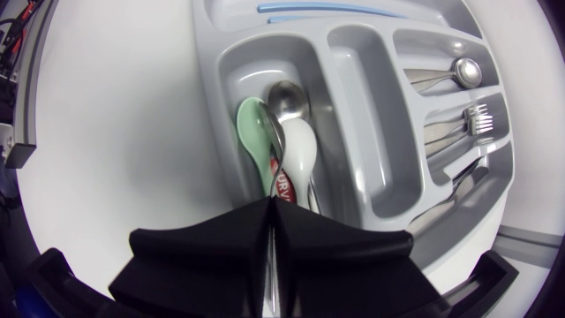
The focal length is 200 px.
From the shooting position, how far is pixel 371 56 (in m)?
0.120

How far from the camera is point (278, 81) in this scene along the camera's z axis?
4.91 inches

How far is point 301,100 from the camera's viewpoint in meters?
0.125

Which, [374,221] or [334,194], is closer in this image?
[374,221]

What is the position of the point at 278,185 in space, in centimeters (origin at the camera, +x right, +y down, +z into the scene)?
(0.3, 2.3, 12.8)

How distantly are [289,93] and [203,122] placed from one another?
0.062 metres

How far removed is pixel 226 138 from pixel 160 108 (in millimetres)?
69

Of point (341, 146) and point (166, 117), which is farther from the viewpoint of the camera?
point (166, 117)

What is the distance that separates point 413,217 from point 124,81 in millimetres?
241

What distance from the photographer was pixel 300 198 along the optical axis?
0.127 m

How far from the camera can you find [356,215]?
4.26 inches

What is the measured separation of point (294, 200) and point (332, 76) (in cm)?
8.1

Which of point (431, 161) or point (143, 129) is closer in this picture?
point (143, 129)

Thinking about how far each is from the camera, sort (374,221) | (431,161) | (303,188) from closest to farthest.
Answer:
(374,221) → (303,188) → (431,161)

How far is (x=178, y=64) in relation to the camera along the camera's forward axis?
5.25 inches

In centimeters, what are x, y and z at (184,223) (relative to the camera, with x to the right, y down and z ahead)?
(-6.5, 5.5, 12.9)

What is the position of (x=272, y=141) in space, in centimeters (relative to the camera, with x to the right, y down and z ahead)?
(-0.1, -0.4, 12.2)

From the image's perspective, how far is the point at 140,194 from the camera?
126 mm

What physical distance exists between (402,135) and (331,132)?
52 millimetres

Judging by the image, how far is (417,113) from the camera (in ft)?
0.344

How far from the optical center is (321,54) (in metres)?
0.104

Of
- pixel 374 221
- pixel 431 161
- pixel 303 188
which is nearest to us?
pixel 374 221

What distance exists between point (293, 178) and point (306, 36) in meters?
0.088
